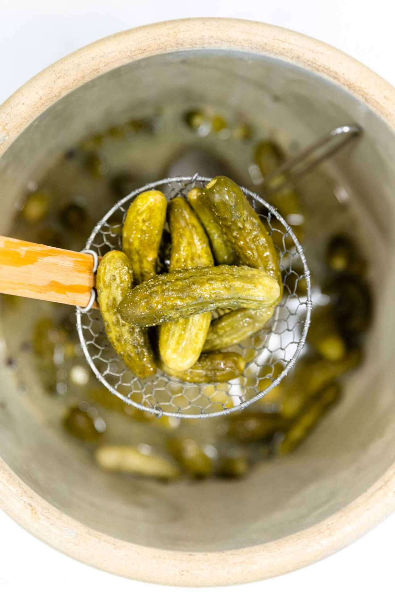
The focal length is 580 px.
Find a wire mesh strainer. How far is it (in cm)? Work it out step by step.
Pixel: (254, 350)
Opposite edges: (92, 367), (309, 288)
Size in pixels = √((309 - 92)² + (367 - 288)²) = 231 px
Physical size ≈ 16.0 cm
Depth = focal length · physical size / size in pixels = 580 · 16.0 / 231 = 40.2 cm
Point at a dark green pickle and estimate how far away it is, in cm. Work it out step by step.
Pixel: (241, 226)
Opposite edges: (212, 180), (282, 292)
Size in pixels = √((282 - 212)² + (292 - 180)²) = 132 px
Physical size ≈ 7.4 cm
Depth = focal length · physical size / size in pixels = 580 · 7.4 / 132 = 32.5 cm
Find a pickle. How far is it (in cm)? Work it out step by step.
Pixel: (185, 257)
Opposite edges: (183, 370), (184, 199)
Size in pixels = √((184 - 183)² + (370 - 199)²) = 171 px
Physical size ≈ 9.6 cm
Depth = focal length · physical size / size in pixels = 580 · 9.6 / 171 = 32.6 cm
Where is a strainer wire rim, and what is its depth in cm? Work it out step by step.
Pixel: (305, 321)
Opposite edges: (200, 417), (207, 177)
Size in pixels = √((207 - 200)² + (417 - 177)²) = 240 px
Physical size ≈ 14.1 cm
Depth = focal length · physical size / size in pixels = 580 · 14.1 / 240 = 34.1 cm
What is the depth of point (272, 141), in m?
0.41
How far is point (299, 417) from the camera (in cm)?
41.1
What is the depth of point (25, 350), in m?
0.39
